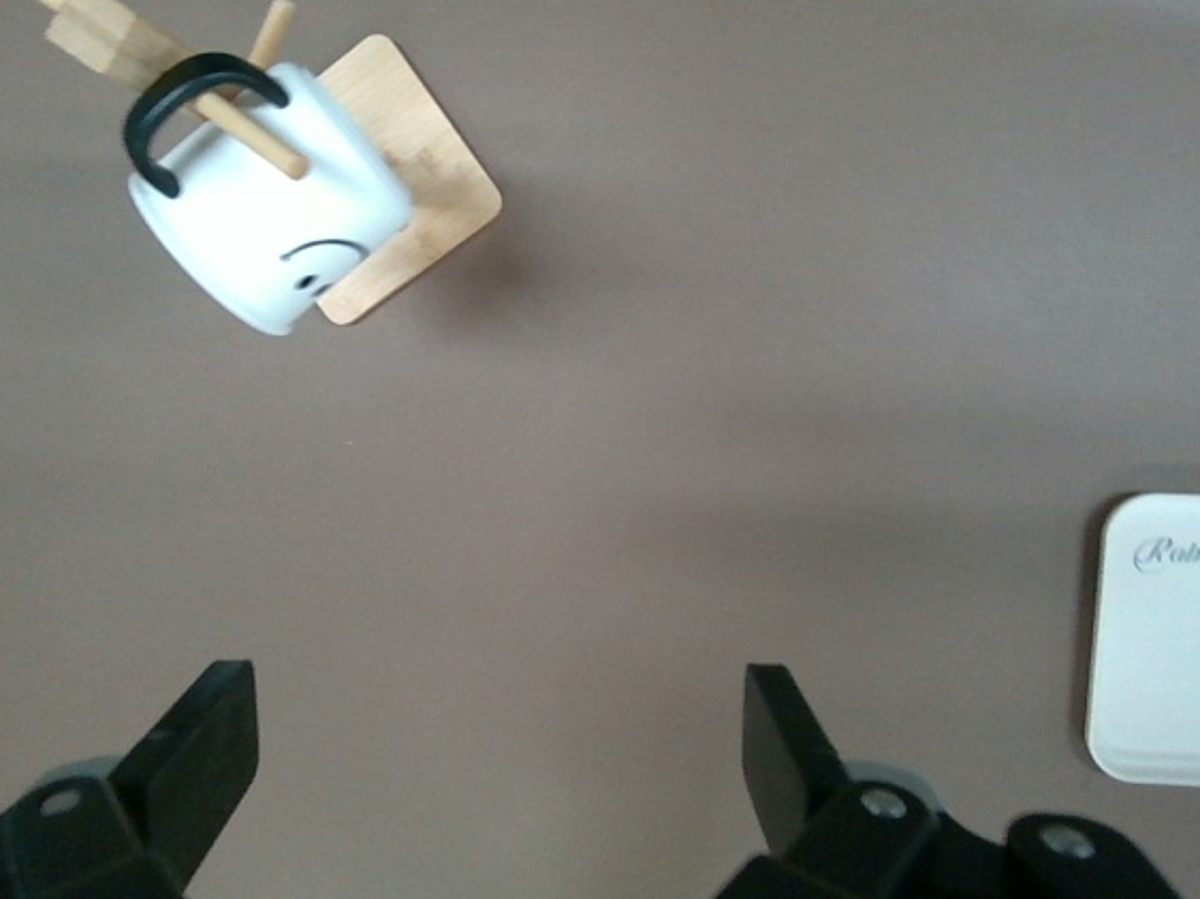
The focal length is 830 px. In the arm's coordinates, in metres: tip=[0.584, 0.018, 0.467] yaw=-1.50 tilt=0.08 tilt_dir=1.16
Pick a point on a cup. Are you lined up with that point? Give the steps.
Cup: at (263, 238)
Going straight down, the gripper lands at: (583, 443)
Gap right in the picture ≈ -0.114 m
Gap up in the picture ≈ 0.118 m
Picture right, in the arm's axes = (cos(yaw), sin(yaw)) = (cos(-1.50), sin(-1.50)) = (0.071, -0.997)
Picture up, in the arm's axes = (-sin(yaw), cos(yaw)) = (0.997, 0.071)
Move = gap right × picture right + gap up × picture up = -0.114 × (0.071, -0.997) + 0.118 × (0.997, 0.071) = (0.110, 0.122) m
Target = tip + move = (0.584, 0.018) + (0.110, 0.122) = (0.694, 0.140) m
Length of the move = √(0.110² + 0.122²) = 0.164 m
Lined up (within 0.02 m)? 0.164 ≥ 0.02, so no
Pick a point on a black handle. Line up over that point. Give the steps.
Black handle: at (208, 71)
Going straight down, the gripper lands at: (583, 443)
Gap right in the picture ≈ -0.124 m
Gap up in the picture ≈ 0.177 m
Picture right, in the arm's axes = (cos(yaw), sin(yaw)) = (cos(-1.50), sin(-1.50)) = (0.071, -0.997)
Picture up, in the arm's axes = (-sin(yaw), cos(yaw)) = (0.997, 0.071)
Move = gap right × picture right + gap up × picture up = -0.124 × (0.071, -0.997) + 0.177 × (0.997, 0.071) = (0.168, 0.136) m
Target = tip + move = (0.584, 0.018) + (0.168, 0.136) = (0.752, 0.154) m
Length of the move = √(0.168² + 0.136²) = 0.216 m
Lined up to begin with (within 0.02 m)? 0.216 ≥ 0.02, so no
